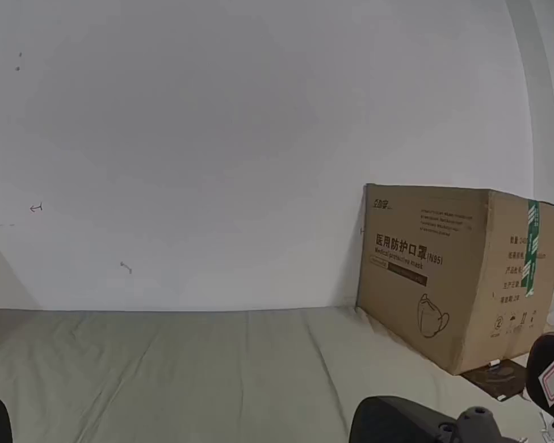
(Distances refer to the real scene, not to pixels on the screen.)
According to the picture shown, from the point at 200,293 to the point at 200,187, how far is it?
1.257 feet

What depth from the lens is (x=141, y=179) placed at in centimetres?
102.4

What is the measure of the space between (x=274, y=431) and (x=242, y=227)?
74.3 cm

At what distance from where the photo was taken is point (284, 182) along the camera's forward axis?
3.902 ft

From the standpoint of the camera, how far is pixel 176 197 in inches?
42.07

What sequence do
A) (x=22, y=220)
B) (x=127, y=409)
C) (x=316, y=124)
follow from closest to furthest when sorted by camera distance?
1. (x=127, y=409)
2. (x=22, y=220)
3. (x=316, y=124)

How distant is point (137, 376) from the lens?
63.3 centimetres

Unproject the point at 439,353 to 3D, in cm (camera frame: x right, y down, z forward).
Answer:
(50.1, 35.9, 84.7)

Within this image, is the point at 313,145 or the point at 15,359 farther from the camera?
the point at 313,145

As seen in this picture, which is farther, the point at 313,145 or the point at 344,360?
the point at 313,145

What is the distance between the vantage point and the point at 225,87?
108.8 cm

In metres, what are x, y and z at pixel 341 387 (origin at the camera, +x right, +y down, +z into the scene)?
(0.172, 0.378, 0.695)

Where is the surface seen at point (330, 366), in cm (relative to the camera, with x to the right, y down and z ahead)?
(15.7, 36.8, 79.5)

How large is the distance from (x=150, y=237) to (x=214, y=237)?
22.7cm

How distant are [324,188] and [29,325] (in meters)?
1.16

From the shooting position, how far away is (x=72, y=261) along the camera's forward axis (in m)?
0.96

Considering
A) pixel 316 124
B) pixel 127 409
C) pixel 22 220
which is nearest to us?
pixel 127 409

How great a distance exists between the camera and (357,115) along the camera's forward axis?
126.2 cm

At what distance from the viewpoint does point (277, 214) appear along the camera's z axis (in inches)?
47.01

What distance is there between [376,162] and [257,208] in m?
0.54

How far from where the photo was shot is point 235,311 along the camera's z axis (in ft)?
3.75

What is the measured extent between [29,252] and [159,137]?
633 mm
